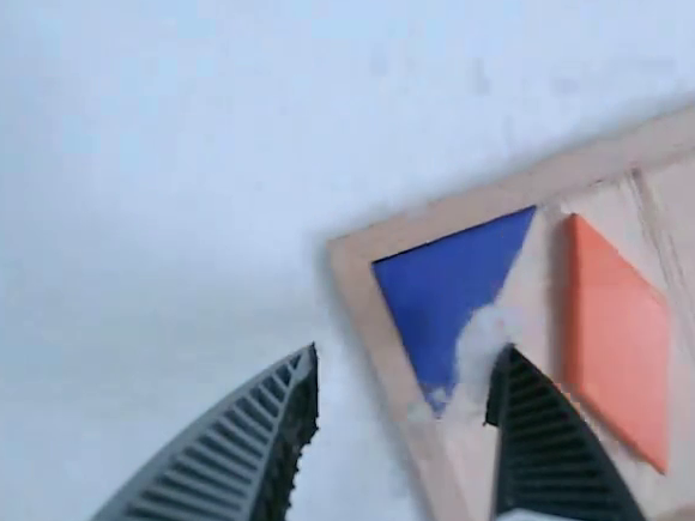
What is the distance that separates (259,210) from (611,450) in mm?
124

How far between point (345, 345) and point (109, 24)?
115mm

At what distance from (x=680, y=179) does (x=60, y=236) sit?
177mm

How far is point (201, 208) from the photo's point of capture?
6.29 inches

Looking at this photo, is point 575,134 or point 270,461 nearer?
point 270,461

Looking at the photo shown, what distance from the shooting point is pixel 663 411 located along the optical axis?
0.154m

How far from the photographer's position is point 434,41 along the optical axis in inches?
5.92

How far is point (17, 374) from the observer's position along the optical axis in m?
0.167

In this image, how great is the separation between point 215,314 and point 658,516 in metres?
0.143

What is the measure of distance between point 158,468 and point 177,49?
118 millimetres

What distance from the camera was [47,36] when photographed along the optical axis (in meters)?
0.158

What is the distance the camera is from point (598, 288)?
151mm

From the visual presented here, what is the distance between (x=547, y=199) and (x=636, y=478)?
8.5 cm

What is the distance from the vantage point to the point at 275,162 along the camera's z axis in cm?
15.7

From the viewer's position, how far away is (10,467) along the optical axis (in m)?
0.170

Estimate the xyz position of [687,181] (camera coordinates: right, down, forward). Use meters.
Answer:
(0.092, -0.021, 0.147)

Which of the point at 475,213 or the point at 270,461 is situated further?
the point at 475,213

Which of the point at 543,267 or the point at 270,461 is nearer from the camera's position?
the point at 270,461

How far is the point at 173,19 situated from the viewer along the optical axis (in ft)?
0.511

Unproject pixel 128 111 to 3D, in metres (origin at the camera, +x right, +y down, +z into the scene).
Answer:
(-0.063, -0.043, 0.159)

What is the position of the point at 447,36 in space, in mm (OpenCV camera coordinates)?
(28, -62, 150)
